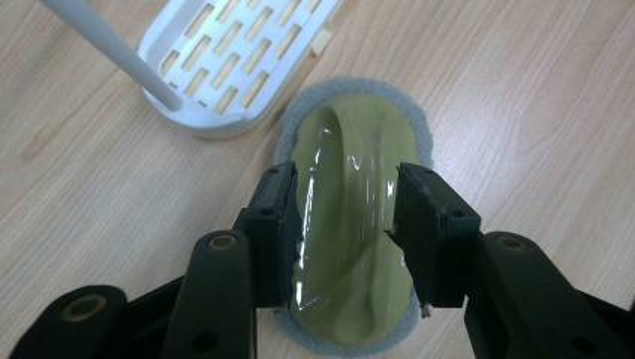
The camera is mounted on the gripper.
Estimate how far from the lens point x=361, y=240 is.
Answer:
~5.3 inches
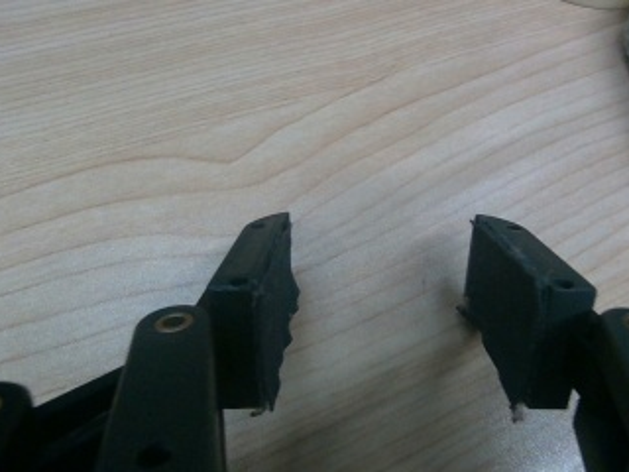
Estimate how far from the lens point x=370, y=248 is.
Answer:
~4.5 inches
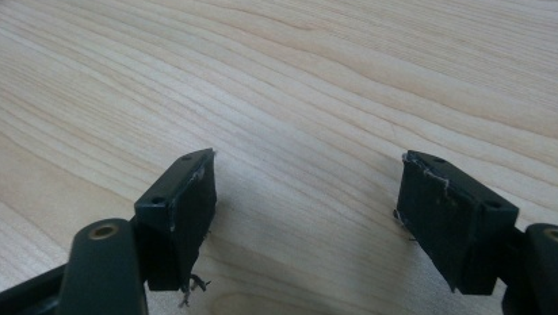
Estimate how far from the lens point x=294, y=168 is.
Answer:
~4.4 inches
